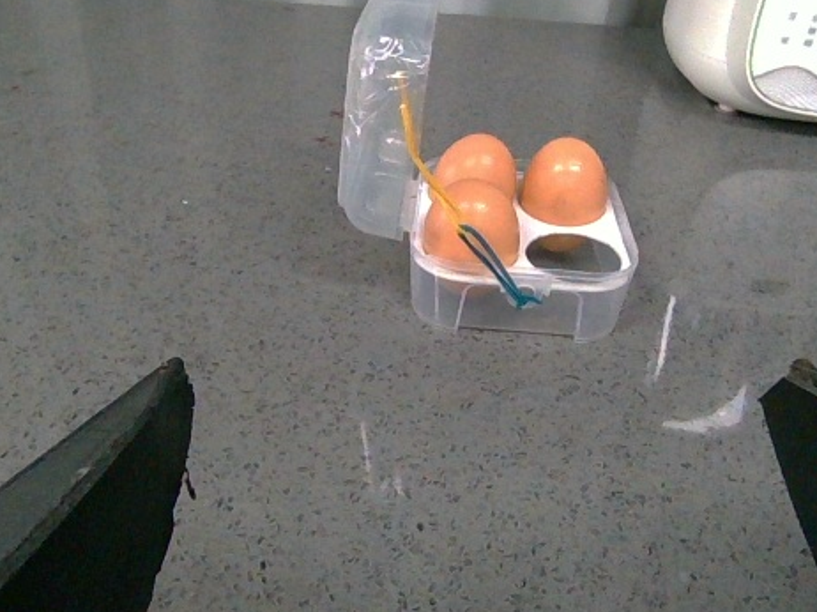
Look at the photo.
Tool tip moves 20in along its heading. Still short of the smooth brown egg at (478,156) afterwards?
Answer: nope
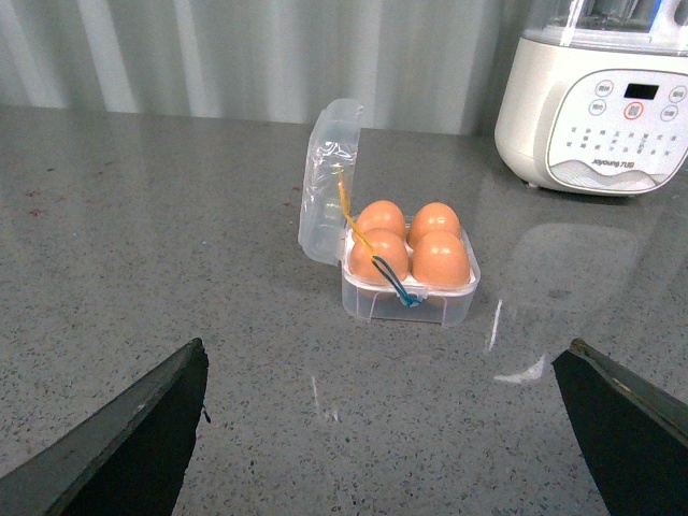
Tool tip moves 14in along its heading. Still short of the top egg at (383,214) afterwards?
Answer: nope
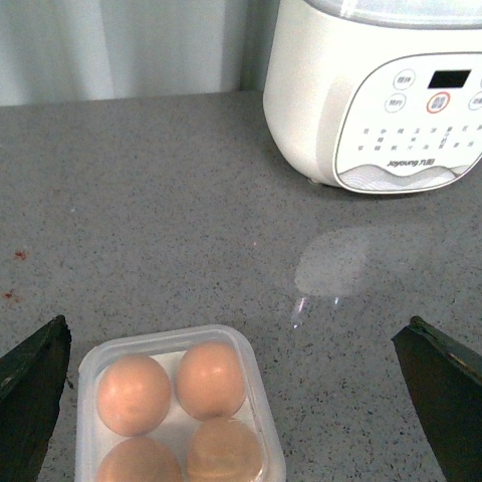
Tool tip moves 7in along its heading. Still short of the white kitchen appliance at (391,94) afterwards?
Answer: yep
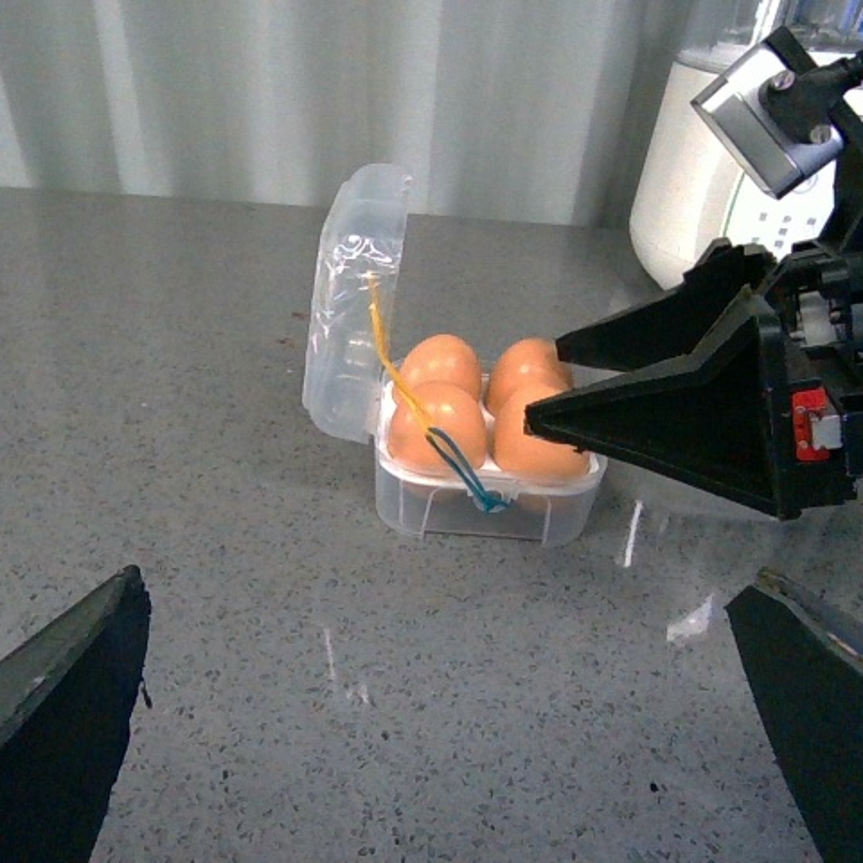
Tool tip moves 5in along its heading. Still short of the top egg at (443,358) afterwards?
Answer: yep
